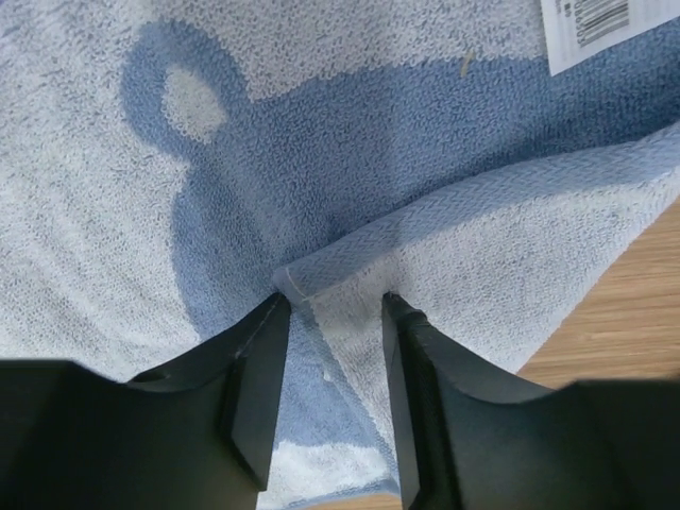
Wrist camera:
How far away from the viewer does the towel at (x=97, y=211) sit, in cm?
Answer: 13 centimetres
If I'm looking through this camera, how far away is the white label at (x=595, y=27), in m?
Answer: 0.10 metres
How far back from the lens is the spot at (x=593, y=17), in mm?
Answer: 103 millimetres
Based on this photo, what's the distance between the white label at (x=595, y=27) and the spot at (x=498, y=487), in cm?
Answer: 11 centimetres
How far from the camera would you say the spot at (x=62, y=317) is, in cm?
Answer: 15 centimetres
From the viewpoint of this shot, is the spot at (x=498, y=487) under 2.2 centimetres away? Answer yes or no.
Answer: no
